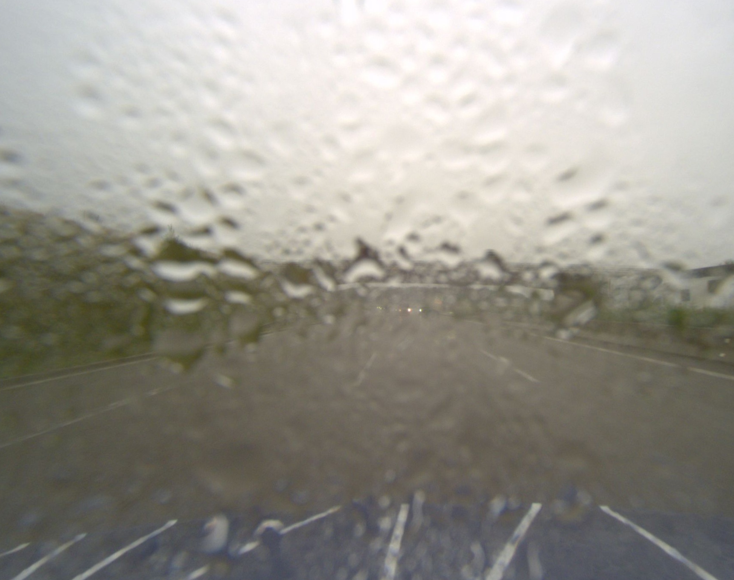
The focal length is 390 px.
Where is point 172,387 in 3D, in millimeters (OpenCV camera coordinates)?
(-4289, 2211, 9102)

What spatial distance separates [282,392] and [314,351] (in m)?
7.25

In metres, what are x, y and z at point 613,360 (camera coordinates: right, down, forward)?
(7.27, 2.06, 10.60)

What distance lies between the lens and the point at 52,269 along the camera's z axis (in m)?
21.7

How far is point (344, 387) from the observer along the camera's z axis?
318 inches

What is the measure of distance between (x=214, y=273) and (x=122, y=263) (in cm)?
1401

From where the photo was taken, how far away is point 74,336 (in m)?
17.6

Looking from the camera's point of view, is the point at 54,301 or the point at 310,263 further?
the point at 310,263

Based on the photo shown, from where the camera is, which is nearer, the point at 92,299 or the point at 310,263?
the point at 92,299

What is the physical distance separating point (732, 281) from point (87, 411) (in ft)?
77.8

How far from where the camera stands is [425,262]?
66.8 meters

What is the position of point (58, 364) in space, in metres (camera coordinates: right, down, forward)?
(-10.06, 2.50, 13.85)

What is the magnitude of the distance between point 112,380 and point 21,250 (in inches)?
652

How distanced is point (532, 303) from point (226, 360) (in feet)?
67.0

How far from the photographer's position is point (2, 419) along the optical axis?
7.00 m

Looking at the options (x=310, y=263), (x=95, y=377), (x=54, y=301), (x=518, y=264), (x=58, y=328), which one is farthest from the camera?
(x=310, y=263)

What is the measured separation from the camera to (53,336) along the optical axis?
1662 centimetres

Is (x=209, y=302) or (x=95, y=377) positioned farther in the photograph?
(x=209, y=302)

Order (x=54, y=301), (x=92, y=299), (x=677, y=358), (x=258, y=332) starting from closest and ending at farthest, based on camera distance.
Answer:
(x=677, y=358) → (x=54, y=301) → (x=92, y=299) → (x=258, y=332)

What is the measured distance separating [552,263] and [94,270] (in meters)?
61.3

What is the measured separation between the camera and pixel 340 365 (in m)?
11.3

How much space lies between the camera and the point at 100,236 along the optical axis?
1277 inches

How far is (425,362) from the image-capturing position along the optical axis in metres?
11.7
